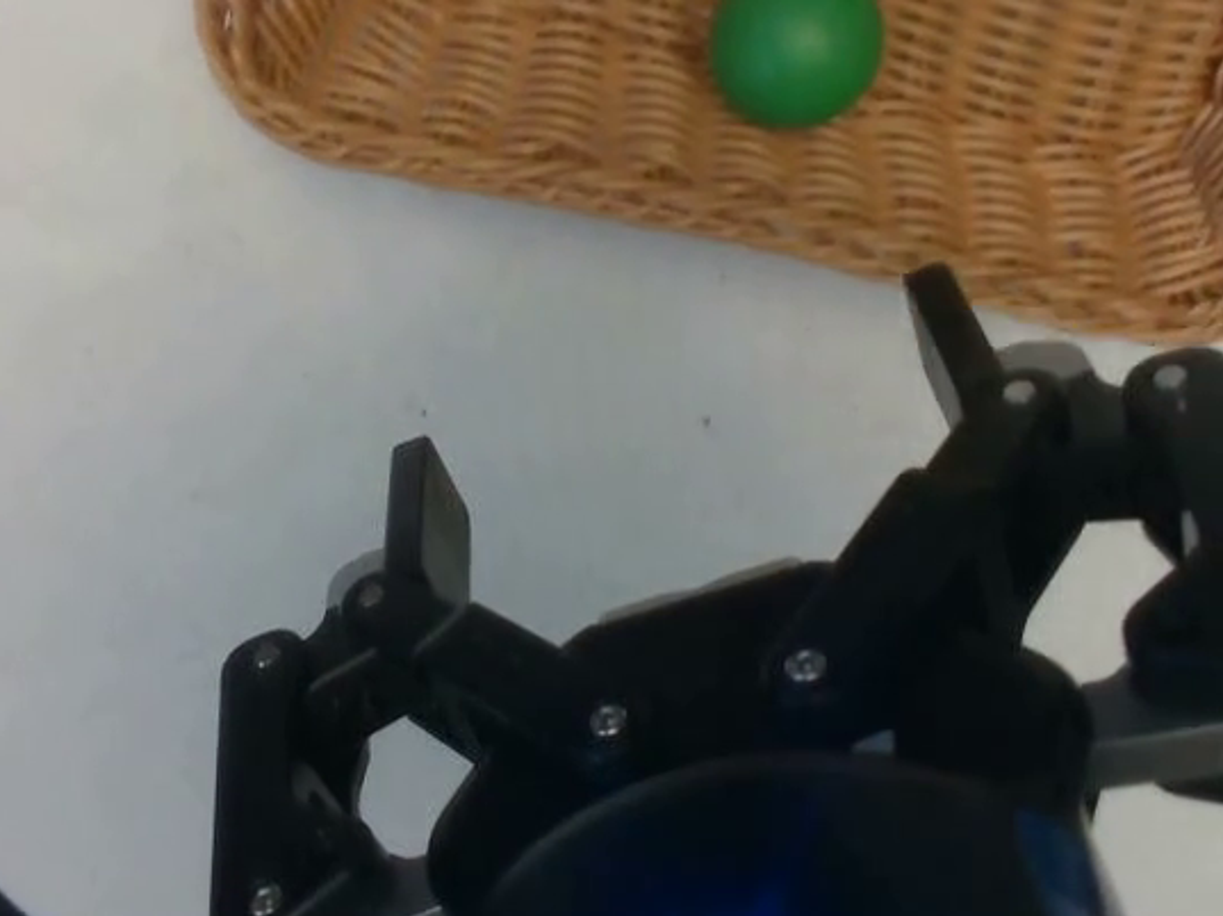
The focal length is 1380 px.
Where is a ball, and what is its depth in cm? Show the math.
Position in the image: (795, 62)
Endpoints: (711, 63), (880, 63)
Span in pixels = 880 - 711 = 169 px
Real span ≈ 4.2 cm
Depth = focal length * real span / span in pixels = 1380 * 4.2 / 169 = 34.3 cm
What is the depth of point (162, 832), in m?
0.634
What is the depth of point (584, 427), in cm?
47.4
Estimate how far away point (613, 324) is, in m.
0.449
